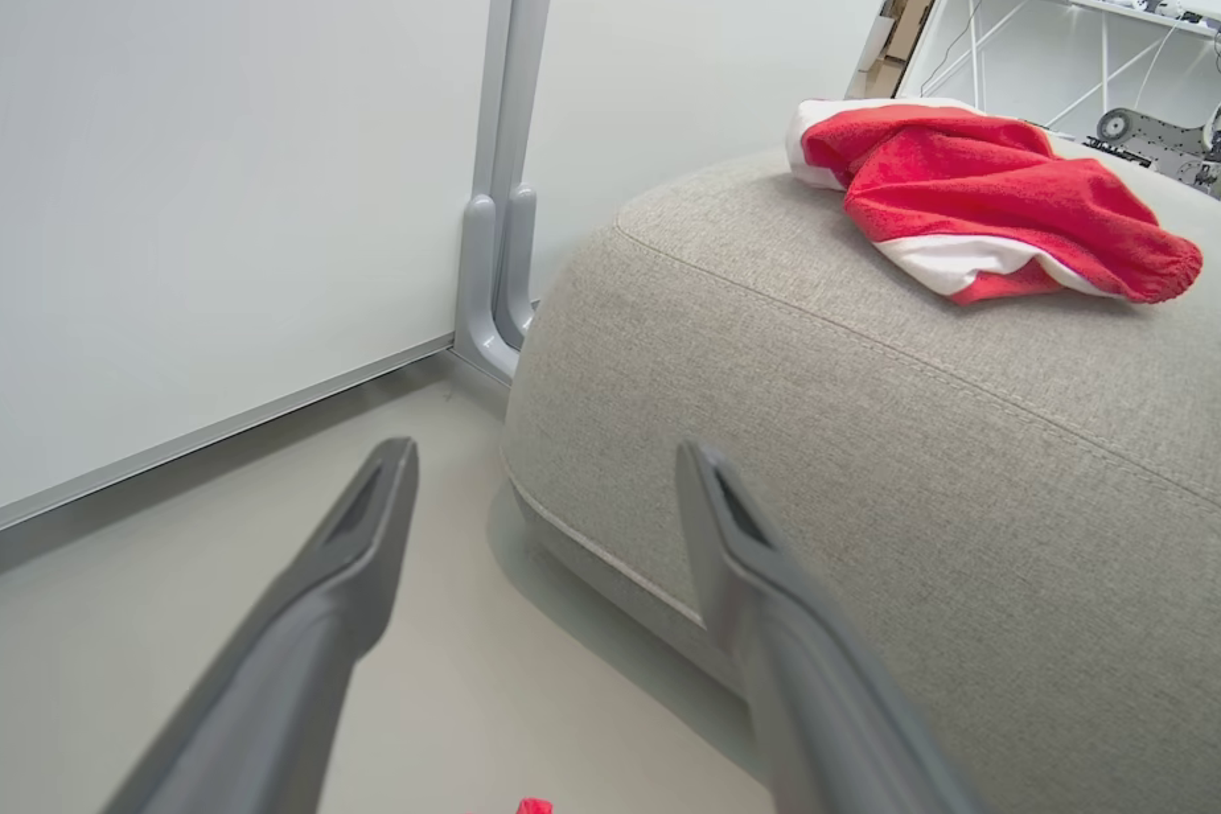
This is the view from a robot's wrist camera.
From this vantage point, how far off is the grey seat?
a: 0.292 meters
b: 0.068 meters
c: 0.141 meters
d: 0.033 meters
a: 0.292 meters
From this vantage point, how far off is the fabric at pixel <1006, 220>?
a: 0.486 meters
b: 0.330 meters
b: 0.330 meters
